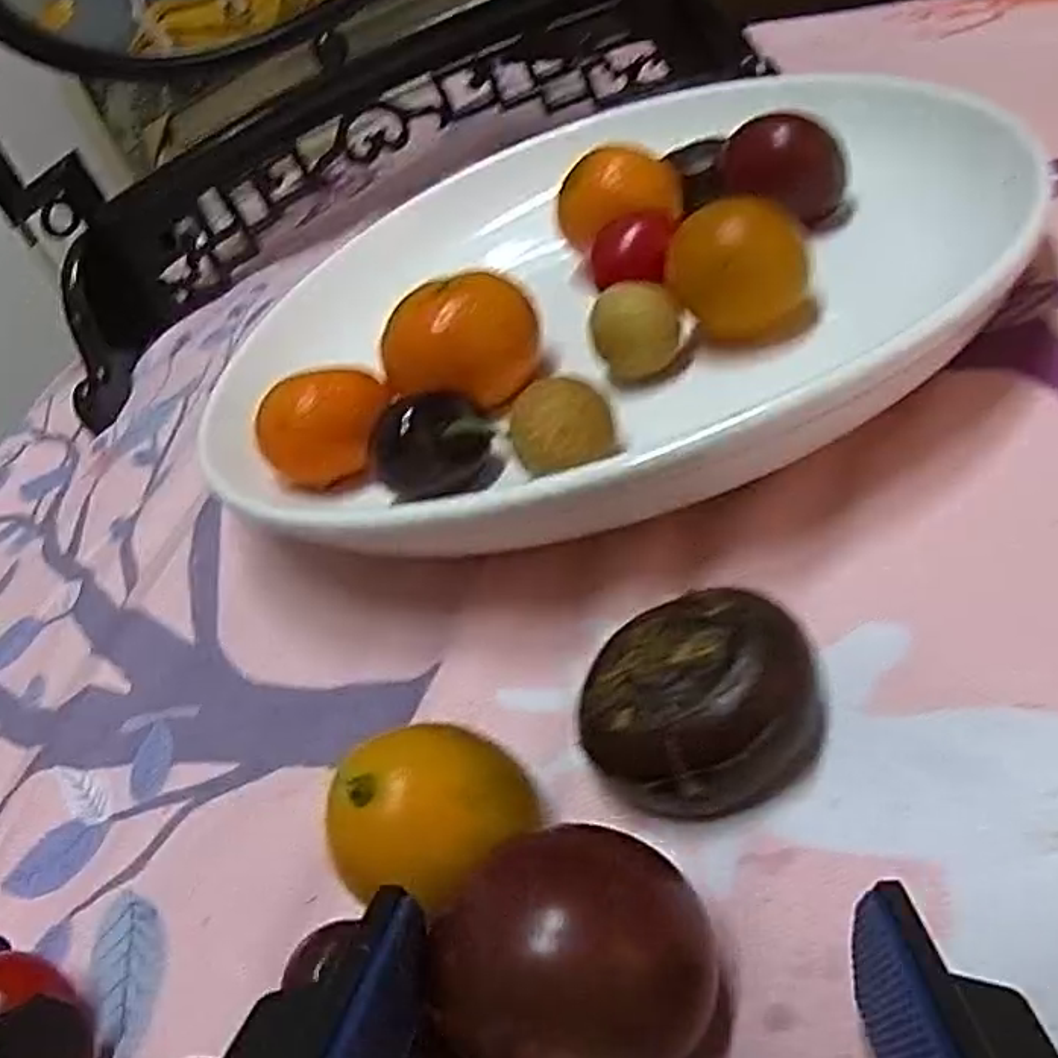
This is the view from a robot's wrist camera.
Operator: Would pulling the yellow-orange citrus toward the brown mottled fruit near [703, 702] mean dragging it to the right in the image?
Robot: yes
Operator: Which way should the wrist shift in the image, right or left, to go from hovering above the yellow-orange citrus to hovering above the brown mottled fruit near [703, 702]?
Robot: right
